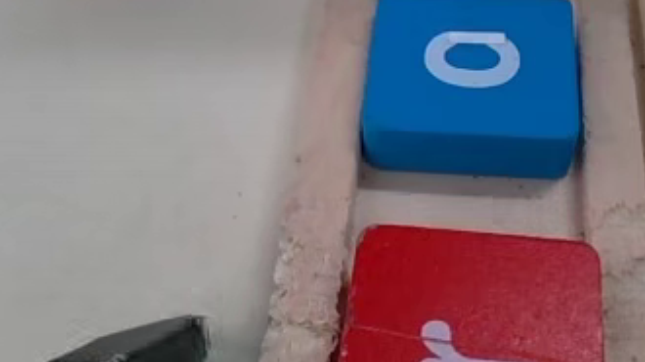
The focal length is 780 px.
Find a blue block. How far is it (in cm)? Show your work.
Location: (473, 77)
Edge pixels: (368, 77), (577, 88)
Apparent span = √((577 - 368)² + (88 - 77)²) = 209 px
Real span ≈ 3.0 cm
Distance = focal length × real span / apparent span = 780 × 3.0 / 209 = 11.2 cm
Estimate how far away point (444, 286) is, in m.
0.093
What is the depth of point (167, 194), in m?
0.113
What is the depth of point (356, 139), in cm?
11.1
